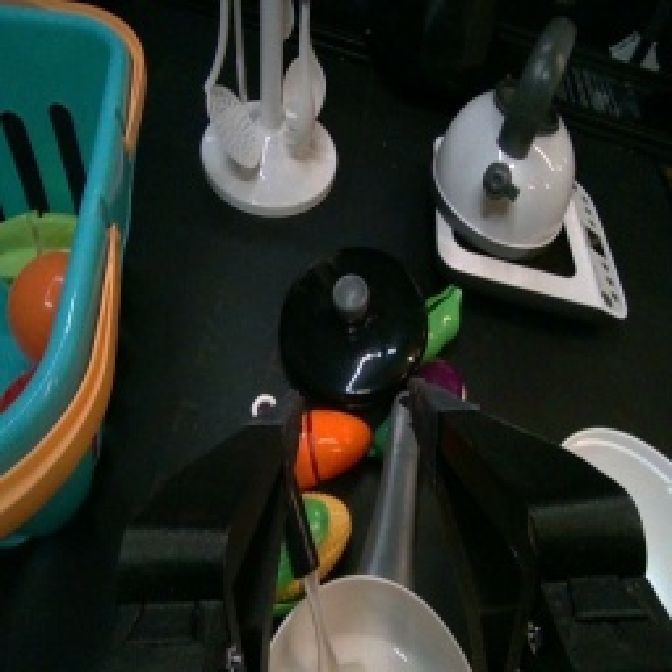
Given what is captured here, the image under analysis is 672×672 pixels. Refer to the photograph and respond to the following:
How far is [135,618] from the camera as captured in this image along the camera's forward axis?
70mm

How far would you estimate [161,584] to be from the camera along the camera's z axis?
7.0 cm

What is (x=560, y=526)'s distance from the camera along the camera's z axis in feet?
0.230

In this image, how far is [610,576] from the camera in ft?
0.228

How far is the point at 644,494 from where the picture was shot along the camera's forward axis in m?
0.250

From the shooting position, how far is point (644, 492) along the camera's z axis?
0.250 metres

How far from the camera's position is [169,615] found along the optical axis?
0.070m

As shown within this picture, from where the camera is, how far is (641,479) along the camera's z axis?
0.822ft
